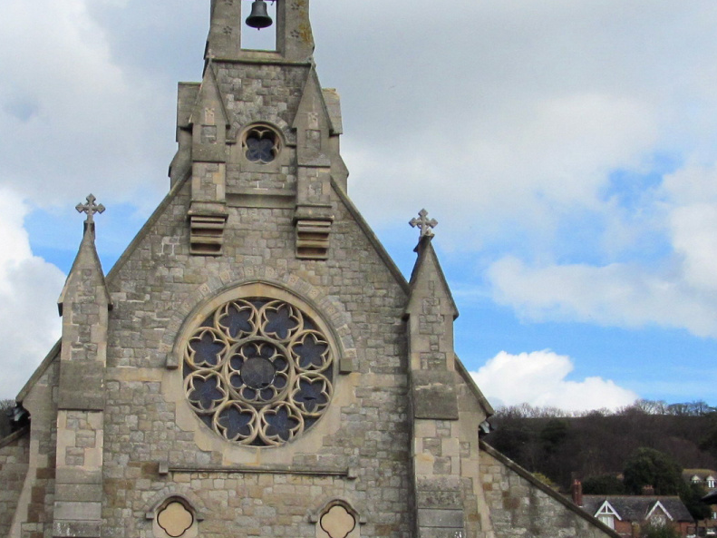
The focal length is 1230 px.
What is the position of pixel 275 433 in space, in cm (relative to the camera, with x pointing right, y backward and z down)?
(-139, -2037, 273)

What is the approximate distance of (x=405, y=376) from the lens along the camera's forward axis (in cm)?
2104

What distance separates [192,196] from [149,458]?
4.57 m

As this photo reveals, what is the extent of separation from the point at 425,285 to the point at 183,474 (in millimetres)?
5240

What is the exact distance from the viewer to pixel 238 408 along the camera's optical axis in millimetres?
20371

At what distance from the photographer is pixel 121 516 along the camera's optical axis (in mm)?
19276

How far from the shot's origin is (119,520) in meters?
19.3

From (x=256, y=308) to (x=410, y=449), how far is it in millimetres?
3534

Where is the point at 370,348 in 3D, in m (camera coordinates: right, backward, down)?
(0.18, -21.12, 1.37)

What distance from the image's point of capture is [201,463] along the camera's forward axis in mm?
19817

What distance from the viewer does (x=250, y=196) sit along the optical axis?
21644 mm

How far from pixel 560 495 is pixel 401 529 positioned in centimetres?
333

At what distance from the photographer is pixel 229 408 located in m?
20.3

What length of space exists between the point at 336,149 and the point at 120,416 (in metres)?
7.05

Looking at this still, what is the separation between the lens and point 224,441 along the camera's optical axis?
789 inches

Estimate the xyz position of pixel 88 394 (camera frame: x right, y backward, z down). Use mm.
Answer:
(-4302, -19244, 1984)

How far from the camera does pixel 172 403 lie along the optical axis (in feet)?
65.8

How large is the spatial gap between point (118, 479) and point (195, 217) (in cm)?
465

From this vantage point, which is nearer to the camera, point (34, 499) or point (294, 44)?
point (34, 499)
